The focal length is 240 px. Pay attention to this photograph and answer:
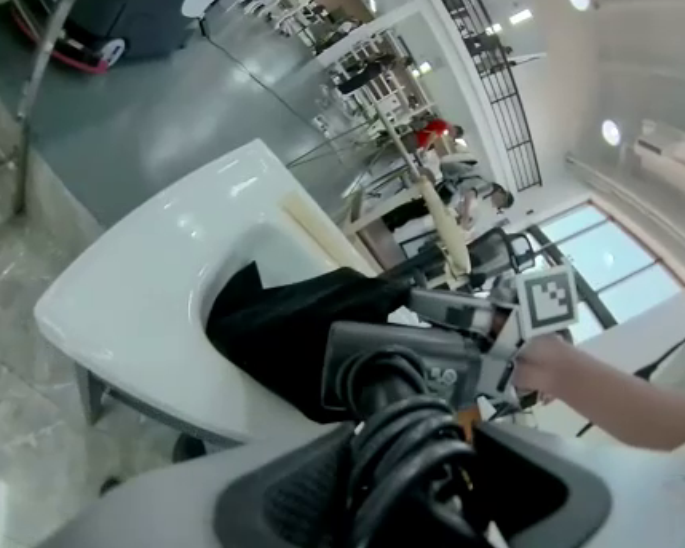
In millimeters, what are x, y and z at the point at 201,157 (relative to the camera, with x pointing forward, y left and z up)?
(1001, 624, 508)

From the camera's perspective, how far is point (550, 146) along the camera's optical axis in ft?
15.048

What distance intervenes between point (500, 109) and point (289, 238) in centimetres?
677.1

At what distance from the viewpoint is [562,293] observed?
0.174m

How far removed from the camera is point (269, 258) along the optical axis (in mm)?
408

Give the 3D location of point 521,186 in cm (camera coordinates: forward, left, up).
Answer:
(544.7, -480.8, 267.1)

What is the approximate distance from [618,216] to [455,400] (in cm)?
684.5

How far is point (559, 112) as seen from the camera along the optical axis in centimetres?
394.9

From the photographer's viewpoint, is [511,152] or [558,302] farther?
[511,152]

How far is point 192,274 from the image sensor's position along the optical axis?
232 mm

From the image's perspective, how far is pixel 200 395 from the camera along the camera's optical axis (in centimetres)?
17.8

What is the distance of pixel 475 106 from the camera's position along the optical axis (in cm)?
445.0

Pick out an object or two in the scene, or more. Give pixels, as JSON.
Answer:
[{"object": "hair dryer", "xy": [398, 366]}]

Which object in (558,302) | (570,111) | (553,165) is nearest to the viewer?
(558,302)

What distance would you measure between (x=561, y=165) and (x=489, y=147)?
2380mm

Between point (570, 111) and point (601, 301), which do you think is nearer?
point (601, 301)

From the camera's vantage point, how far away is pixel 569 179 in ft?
15.010

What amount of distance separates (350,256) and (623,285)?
5.644 m
